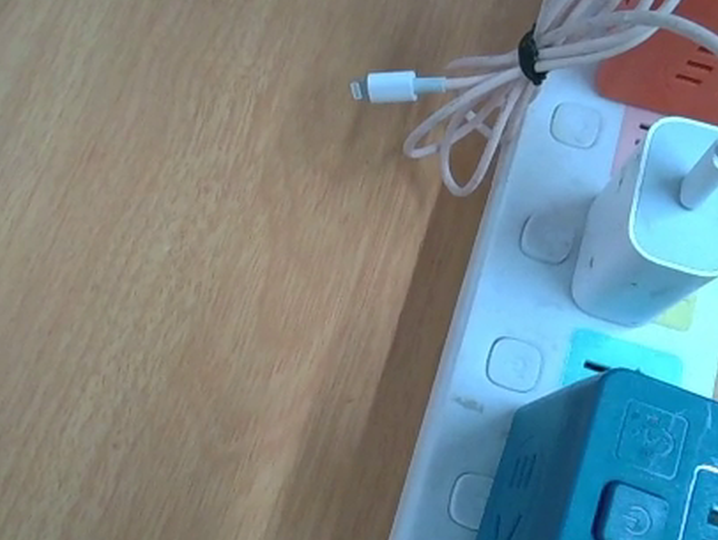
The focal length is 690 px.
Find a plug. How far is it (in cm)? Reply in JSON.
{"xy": [651, 250], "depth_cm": 16.7}
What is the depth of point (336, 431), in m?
0.228
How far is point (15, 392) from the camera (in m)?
0.231
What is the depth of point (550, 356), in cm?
20.4
